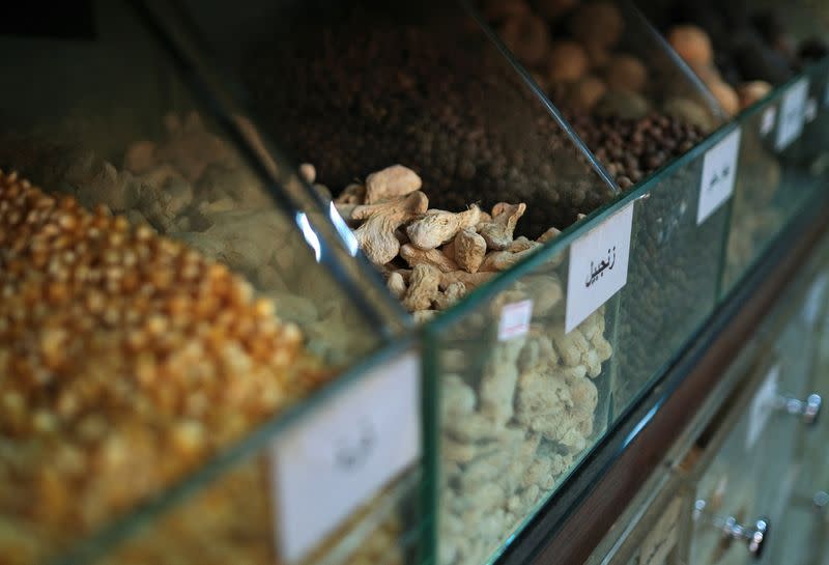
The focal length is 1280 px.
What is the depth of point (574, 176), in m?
0.64
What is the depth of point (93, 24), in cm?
54.9
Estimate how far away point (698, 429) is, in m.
0.69
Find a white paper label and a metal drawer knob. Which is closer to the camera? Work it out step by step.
White paper label: at (344, 453), depth ≈ 42.9 cm
Metal drawer knob: at (736, 529), depth ≈ 75.2 cm
Comparison: 42.9 < 75.2
Closer to the camera: white paper label
